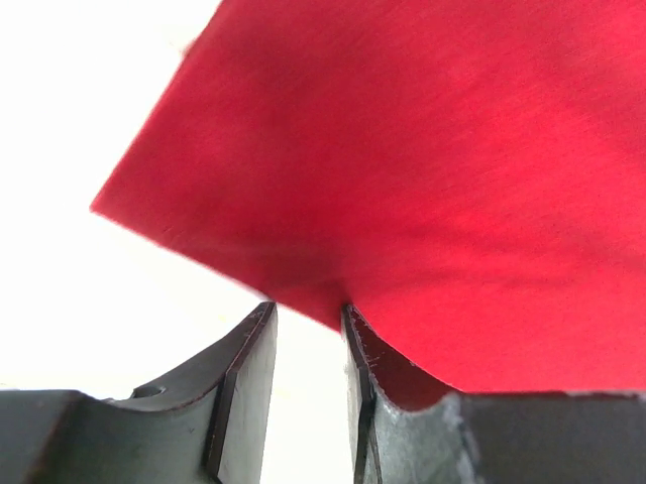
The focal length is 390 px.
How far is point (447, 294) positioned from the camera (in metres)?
0.147

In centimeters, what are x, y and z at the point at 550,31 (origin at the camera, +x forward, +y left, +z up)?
(9.1, -5.2, 5.0)

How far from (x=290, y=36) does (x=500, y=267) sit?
0.332 feet

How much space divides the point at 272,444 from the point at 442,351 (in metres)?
0.130

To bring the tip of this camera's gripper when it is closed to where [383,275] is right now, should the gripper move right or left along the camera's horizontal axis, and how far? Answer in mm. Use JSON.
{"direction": "right", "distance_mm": 27}

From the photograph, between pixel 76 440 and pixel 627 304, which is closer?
pixel 76 440

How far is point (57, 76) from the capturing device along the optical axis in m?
0.100

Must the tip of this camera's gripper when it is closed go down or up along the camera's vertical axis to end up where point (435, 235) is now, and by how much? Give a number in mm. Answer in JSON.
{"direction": "up", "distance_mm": 28}

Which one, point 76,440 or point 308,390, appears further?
point 308,390

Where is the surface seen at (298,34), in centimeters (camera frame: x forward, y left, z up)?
(9.5, 0.8, 5.1)

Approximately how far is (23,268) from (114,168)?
6.3cm

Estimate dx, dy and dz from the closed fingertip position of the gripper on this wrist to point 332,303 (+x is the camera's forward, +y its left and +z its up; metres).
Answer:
(0.002, -0.009, 0.002)

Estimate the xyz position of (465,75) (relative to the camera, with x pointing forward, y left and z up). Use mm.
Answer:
(100, -35, 44)

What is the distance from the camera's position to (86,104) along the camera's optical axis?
0.343 feet

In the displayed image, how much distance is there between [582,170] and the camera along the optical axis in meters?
0.113

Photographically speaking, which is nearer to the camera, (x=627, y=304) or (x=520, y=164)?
(x=520, y=164)

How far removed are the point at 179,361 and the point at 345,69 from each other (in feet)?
0.478

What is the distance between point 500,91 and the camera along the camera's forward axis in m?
0.102

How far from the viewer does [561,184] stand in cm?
11.6

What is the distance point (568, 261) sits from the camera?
0.444 ft

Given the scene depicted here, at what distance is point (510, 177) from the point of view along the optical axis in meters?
0.117

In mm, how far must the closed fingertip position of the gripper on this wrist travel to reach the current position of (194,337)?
55

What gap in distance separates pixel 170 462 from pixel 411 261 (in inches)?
3.95

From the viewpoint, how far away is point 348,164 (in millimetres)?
116

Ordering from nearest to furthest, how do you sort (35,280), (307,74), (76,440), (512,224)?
(76,440), (307,74), (512,224), (35,280)

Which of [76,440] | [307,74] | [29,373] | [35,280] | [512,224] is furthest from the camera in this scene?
[29,373]

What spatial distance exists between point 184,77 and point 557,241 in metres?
0.124
